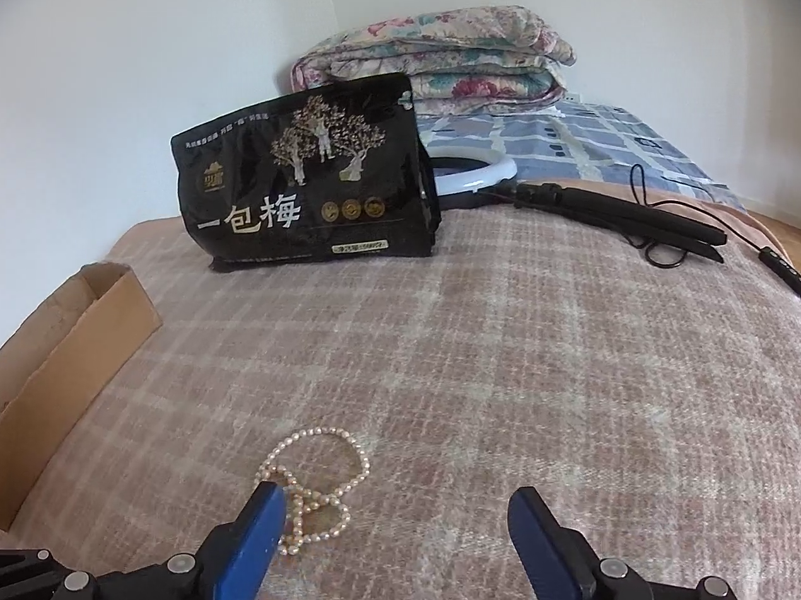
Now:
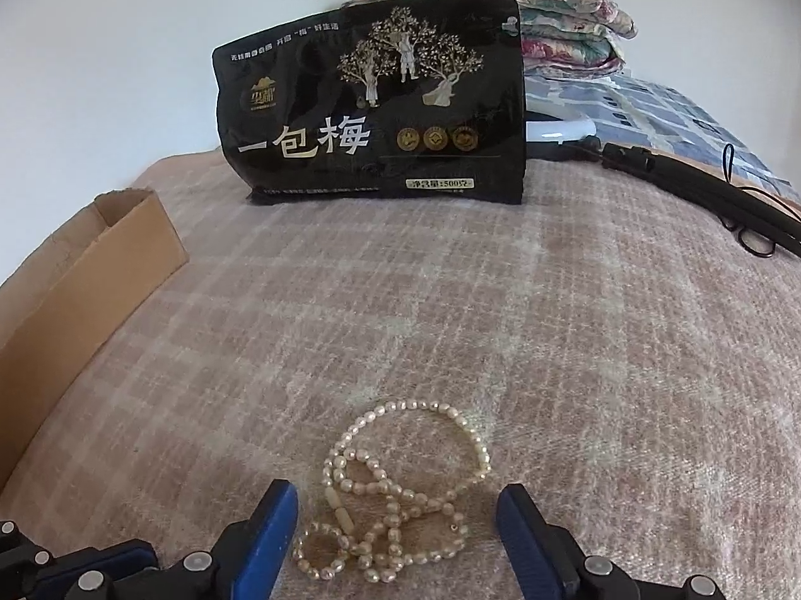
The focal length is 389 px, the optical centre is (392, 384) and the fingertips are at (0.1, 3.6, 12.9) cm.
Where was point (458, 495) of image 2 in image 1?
[343, 492]
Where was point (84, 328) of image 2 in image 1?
[80, 383]
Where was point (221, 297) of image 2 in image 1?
[187, 356]
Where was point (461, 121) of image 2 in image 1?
[370, 192]
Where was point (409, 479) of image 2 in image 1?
[313, 484]
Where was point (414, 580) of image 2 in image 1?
[312, 553]
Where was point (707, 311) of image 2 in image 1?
[589, 329]
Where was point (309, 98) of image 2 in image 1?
[250, 180]
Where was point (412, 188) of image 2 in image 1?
[338, 253]
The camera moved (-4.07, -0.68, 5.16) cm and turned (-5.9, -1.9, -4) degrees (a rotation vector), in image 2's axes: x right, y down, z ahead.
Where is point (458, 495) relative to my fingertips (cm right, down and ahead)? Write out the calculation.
In image 1: (343, 492)
Lens distortion: small
Corrected for the turn = (343, 492) rotated by (5.9, 1.9, 4) degrees = (351, 447)
Parallax in x = 351 − 458 = -107 px
Pixels from centre = 351 − 392 = -41 px
Depth = (focal length × move right − pixels from centre × move ahead) ÷ parallax = (389 × (-4.07) − (-41) × 5.16) ÷ (-107) = (-1583.23 − (-211.56)) ÷ (-107) = -1371.67 ÷ (-107) = 12.8 cm
Right of the camera ≈ 2.2 cm
Down from the camera ≈ 3.8 cm
From the fingertips = (right, down, depth) − fingertips = (2.2, 3.8, 12.8) − (0.1, 3.6, 12.9) = (2.1, 0.2, -0.1) cm
If I closed now, would that point be between the fingertips? maybe
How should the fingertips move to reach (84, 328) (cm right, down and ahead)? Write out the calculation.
In image 1: (80, 383)
Lens distortion: too large to triangulate
Depth ≈ 19.6 cm
Right of the camera ≈ -20.6 cm
Down from the camera ≈ -3.7 cm
From the fingertips = (right, down, depth) − fingertips = (-20.6, -3.7, 19.6) − (0.1, 3.6, 12.9) = (-20.7, -7.3, 6.7) cm
If I closed now, would that point be between the fingertips? no
